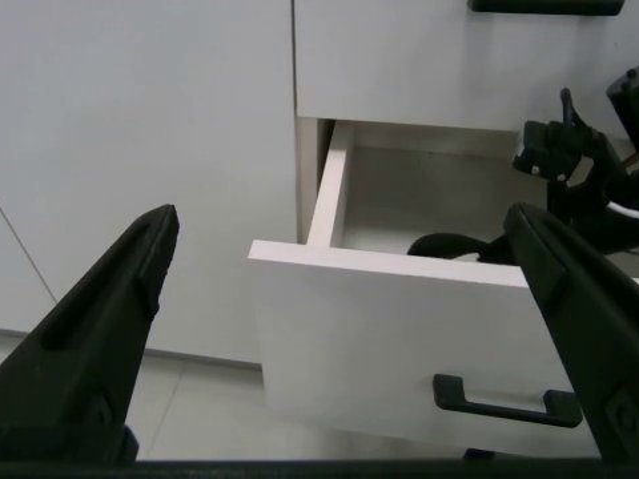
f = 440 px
Input: how far apart the spot at column 16, row 234 and the spot at column 13, row 162
Give it in centimetres. No need to be exact.
Output: 12
Input: Please identify which of the spot at column 515, row 355 and the spot at column 16, row 234 is nearest the camera.
Output: spot at column 515, row 355
Input: Would you say the spot at column 83, row 166 is behind the spot at column 424, row 370, depth-wise, from the camera's view? Return a boolean.
Output: true
Input: What's farther from the viewpoint: the spot at column 51, row 77 or the spot at column 527, row 369?
Output: spot at column 51, row 77
Input: Compute the depth of the spot at column 13, row 162 in camera coordinates. Give it in centimetres. No need to be exact.
Output: 49
Input: Distance from the spot at column 51, row 77 to the spot at column 527, row 369 in centimetres? No need to be exact.
Output: 49
